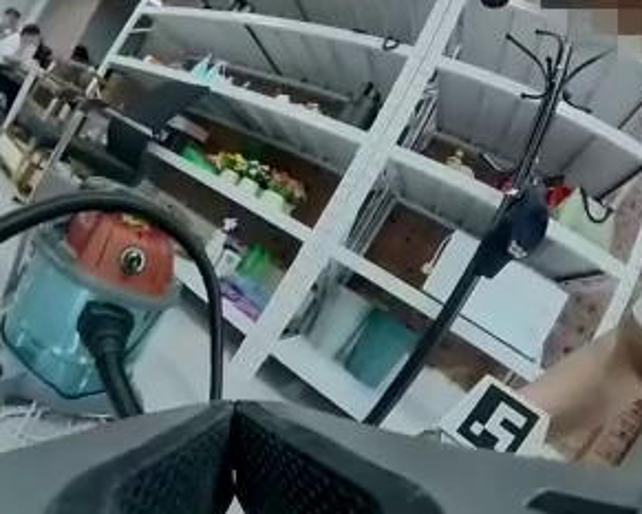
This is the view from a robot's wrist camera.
Prompt: Point to a vacuum, then give the depth in cm. It may not be in the frame, in which case answer None.
Response: x=76, y=305, 45 cm

Prompt: Checking: how far is point x=148, y=7 from my camera right now, in cm? Leave out the unit.
Response: 174

